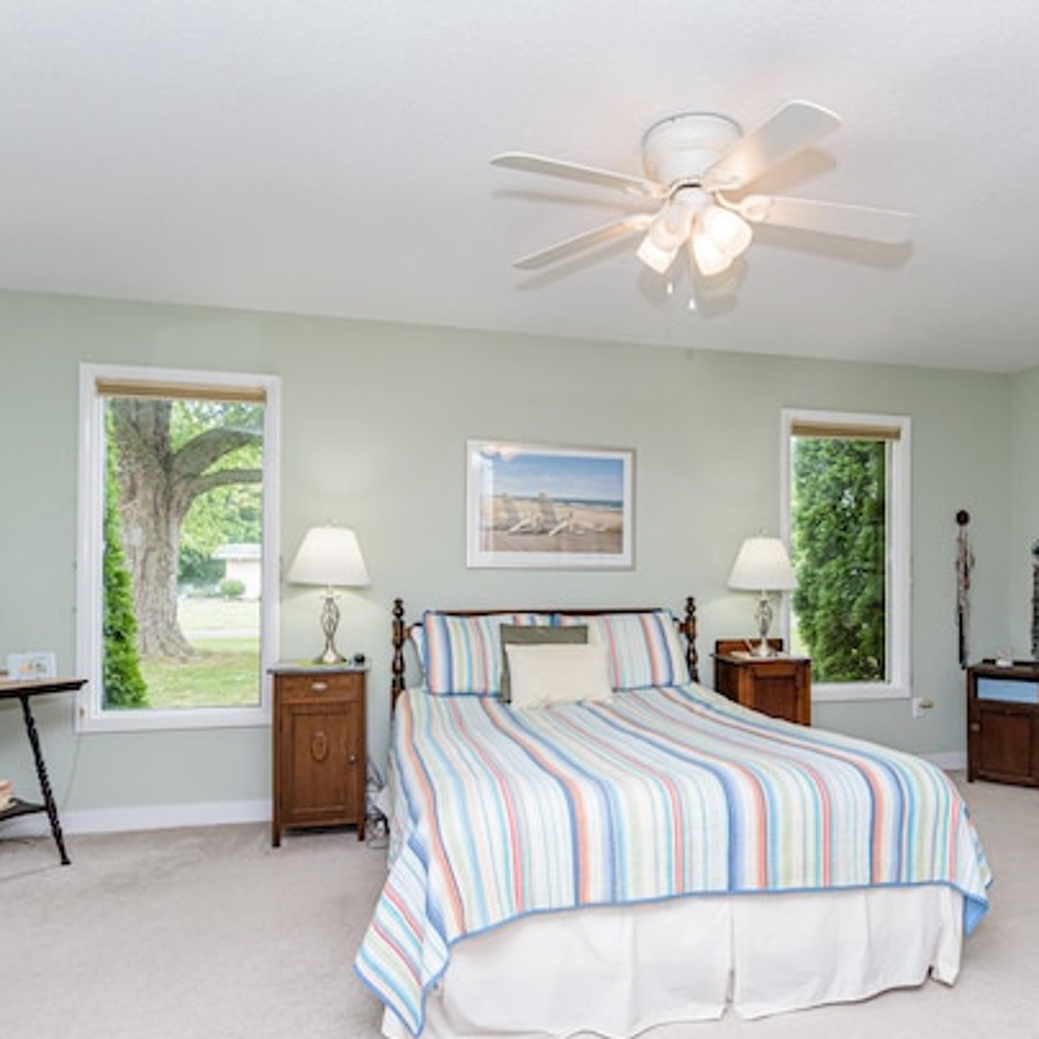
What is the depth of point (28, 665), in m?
4.098
